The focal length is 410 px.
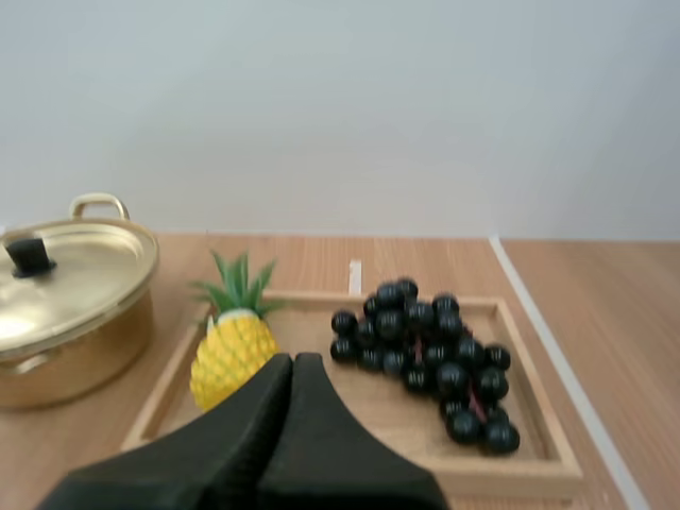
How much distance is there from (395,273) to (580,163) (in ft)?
0.765

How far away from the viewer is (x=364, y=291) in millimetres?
405

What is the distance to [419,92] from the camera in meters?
0.409

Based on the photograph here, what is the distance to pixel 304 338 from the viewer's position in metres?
0.336

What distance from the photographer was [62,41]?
397 mm

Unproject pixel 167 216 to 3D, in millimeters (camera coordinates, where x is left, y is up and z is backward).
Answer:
(214, 52, -500)

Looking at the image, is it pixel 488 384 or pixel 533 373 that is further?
pixel 533 373

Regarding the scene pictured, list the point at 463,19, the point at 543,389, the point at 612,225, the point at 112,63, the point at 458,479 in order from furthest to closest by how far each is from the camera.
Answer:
the point at 612,225, the point at 112,63, the point at 463,19, the point at 543,389, the point at 458,479

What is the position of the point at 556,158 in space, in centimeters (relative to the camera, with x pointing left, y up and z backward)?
(-22.9, 10.8, -43.9)

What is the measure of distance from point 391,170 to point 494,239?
0.151m

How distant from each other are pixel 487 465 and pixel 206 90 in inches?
16.03

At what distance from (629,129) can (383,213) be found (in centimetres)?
26.8

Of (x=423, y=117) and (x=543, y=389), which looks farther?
(x=423, y=117)

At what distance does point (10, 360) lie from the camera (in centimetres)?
24.7

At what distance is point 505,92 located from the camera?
405 millimetres

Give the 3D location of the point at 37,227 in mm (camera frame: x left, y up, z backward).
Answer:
(268, 28, -358)

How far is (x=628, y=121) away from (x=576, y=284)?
17.4cm

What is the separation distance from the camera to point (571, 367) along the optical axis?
31.7 cm

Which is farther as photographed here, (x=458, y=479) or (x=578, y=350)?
(x=578, y=350)

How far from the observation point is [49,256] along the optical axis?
0.324m

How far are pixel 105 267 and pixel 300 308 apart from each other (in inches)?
6.23

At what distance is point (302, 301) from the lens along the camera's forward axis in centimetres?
36.0

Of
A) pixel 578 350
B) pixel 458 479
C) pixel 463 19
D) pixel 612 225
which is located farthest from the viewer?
pixel 612 225
